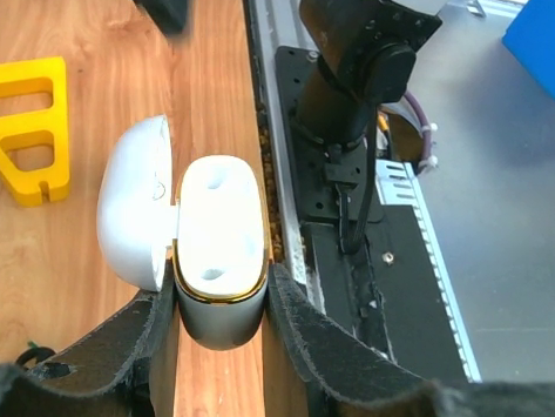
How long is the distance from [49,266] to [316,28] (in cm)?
24.2

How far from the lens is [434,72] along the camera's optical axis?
57.1 cm

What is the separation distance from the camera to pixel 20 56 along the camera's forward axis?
0.400 metres

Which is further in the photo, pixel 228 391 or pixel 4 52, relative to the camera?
pixel 4 52

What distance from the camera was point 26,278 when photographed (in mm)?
300

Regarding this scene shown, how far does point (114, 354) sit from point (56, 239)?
269 millimetres

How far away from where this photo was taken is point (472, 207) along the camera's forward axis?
0.464 meters

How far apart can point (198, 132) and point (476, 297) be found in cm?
25.5

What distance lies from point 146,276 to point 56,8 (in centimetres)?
42.7

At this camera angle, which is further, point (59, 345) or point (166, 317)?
point (59, 345)

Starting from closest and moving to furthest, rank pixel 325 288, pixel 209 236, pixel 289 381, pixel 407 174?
pixel 289 381 < pixel 209 236 < pixel 325 288 < pixel 407 174

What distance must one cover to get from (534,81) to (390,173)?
0.287 meters

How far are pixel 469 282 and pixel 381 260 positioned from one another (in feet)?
0.253

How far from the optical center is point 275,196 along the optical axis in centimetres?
41.4

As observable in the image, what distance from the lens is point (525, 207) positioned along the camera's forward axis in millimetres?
487

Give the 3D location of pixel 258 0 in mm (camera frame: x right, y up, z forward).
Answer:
(-22, 225, 550)

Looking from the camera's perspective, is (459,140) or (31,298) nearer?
(31,298)

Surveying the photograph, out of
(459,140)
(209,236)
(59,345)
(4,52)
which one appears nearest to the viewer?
(209,236)

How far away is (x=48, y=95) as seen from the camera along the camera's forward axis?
1.258ft

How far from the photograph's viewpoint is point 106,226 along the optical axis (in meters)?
0.104

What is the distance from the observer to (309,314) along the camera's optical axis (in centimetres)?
10.5

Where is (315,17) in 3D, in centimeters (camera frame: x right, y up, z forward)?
(2.5, 13.4, 35.9)

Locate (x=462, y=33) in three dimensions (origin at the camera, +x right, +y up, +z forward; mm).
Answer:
(223, 212, 639)
